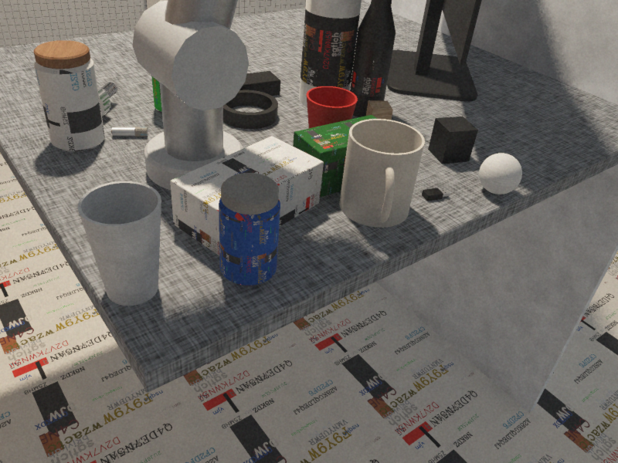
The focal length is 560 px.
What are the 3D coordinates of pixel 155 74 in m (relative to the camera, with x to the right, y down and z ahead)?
(-0.182, -0.186, 0.667)

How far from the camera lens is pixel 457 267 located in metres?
1.579

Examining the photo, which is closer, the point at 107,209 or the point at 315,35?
the point at 107,209

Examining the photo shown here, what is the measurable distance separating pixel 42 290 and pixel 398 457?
3.847 feet

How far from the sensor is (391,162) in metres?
0.648

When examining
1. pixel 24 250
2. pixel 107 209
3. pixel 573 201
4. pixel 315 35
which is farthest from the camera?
pixel 24 250

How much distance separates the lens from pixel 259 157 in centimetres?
69.4

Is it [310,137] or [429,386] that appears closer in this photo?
[310,137]

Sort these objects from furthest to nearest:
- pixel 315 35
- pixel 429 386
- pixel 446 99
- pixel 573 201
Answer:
pixel 429 386 > pixel 573 201 > pixel 446 99 > pixel 315 35

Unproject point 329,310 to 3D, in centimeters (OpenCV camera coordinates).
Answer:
(6.5, 25.1, 178.4)

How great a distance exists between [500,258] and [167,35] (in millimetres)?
1080

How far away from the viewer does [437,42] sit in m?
1.311

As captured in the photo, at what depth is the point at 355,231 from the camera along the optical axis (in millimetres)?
694

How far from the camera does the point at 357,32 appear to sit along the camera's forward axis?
0.917 metres

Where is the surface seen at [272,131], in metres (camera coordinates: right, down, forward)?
(-0.058, -0.158, 0.887)

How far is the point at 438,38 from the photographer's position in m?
1.330

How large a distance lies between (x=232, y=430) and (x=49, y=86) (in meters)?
0.987

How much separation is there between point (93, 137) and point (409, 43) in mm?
788

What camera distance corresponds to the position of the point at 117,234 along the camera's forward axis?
1.632ft

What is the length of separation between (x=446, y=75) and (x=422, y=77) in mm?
56

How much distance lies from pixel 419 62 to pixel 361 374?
0.889 metres

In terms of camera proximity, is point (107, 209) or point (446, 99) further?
point (446, 99)

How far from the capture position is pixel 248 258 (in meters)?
0.571
